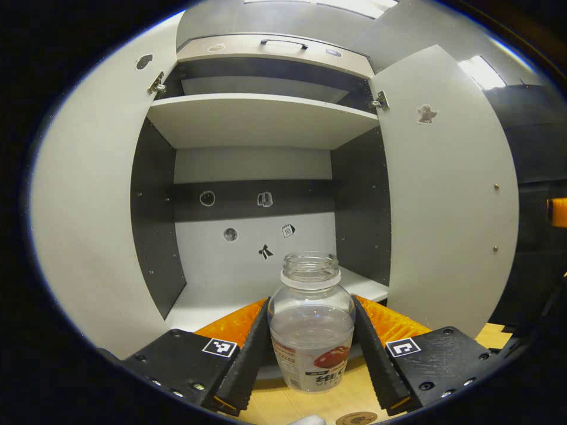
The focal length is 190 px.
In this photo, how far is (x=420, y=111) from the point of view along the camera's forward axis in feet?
0.763

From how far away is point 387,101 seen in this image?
0.307 meters

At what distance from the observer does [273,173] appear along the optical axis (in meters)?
0.538

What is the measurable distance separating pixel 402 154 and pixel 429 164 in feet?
0.233

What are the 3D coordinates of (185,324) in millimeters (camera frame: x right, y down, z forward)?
(-196, 233, 261)

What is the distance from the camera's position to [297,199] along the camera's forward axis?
22.03 inches

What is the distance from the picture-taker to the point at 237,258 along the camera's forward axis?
1.669 feet

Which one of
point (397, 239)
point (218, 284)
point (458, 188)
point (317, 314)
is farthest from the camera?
point (218, 284)

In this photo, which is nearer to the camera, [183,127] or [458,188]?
[458,188]

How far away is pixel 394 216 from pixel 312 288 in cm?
31.3

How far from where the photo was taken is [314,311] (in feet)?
0.322

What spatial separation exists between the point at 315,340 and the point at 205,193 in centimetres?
48.0

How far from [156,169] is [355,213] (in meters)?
0.509

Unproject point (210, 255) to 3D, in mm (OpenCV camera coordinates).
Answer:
(-207, 134, 488)

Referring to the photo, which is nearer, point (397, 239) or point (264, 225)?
point (397, 239)

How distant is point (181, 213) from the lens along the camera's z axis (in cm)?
46.5

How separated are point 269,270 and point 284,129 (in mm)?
439

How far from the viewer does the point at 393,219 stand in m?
0.338

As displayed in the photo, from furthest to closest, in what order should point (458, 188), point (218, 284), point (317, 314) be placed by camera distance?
point (218, 284) > point (458, 188) > point (317, 314)

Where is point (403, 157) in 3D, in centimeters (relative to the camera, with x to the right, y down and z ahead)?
(22.8, -12.3, 29.7)

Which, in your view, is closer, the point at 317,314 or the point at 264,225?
the point at 317,314

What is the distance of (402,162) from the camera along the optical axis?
302 millimetres

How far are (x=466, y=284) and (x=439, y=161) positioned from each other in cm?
23.2
